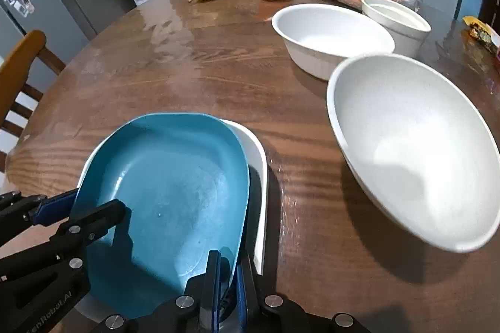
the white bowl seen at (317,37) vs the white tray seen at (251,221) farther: the white bowl
